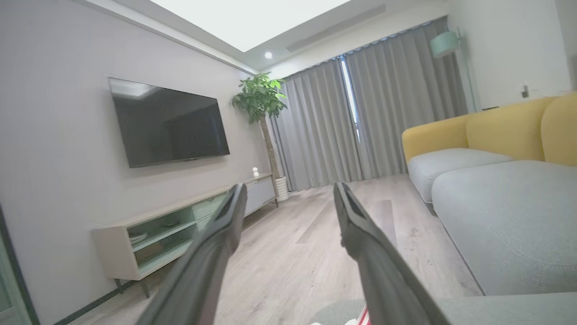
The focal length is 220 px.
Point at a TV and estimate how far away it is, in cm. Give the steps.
Location: (169, 122)
Edges: (165, 88), (175, 161)
Apparent size = sqrt((175 - 165)^2 + (161 - 88)^2) = 74 px
Physical size ≈ 72.2 cm
Depth = focal length * physical size / apparent size = 220 * 72.2 / 74 = 214.6 cm
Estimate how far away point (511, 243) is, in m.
0.541
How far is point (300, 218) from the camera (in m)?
2.385
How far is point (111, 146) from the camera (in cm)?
167.9
